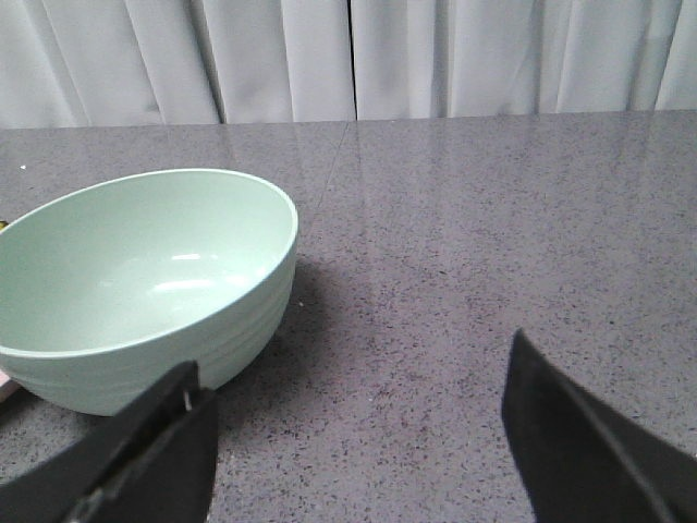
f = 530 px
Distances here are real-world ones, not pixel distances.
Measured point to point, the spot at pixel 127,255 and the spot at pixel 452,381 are 25.6 centimetres apart.
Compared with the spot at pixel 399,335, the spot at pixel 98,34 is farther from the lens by 34.3 centimetres.
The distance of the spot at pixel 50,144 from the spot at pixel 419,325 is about 63.3 centimetres.
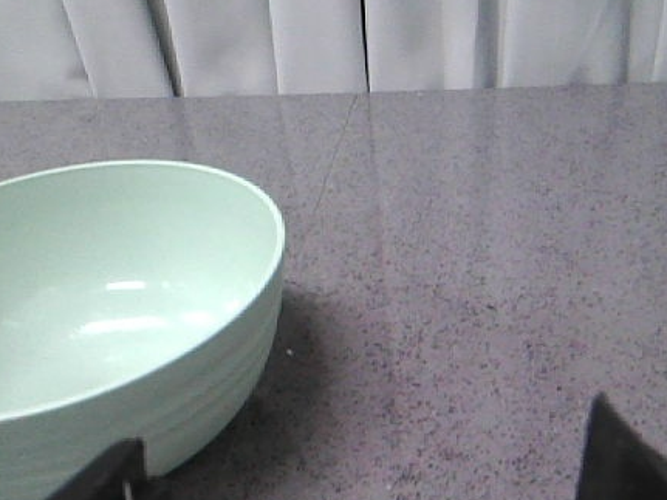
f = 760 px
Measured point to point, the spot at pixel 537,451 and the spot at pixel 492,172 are 28.3 centimetres apart.
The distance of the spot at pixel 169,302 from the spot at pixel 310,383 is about 9.2 centimetres.
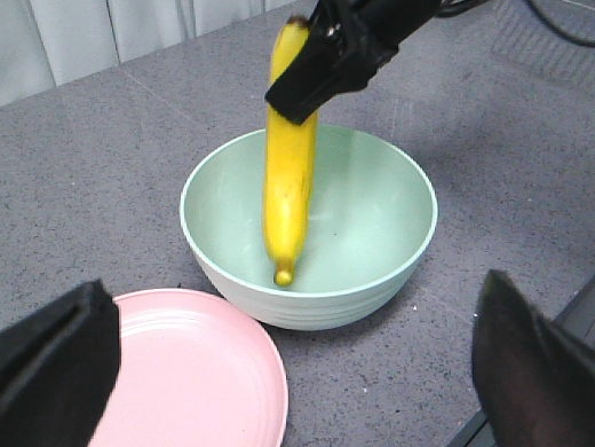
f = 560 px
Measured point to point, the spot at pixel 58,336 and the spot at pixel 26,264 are 47.5 centimetres apart.
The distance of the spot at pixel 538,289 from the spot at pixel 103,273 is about 37.9 centimetres.
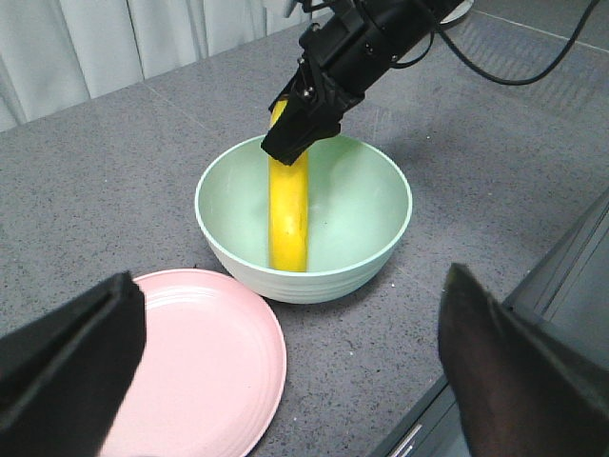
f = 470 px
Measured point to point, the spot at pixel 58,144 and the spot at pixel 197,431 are 45.4 centimetres apart.
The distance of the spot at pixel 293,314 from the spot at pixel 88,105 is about 48.8 centimetres.
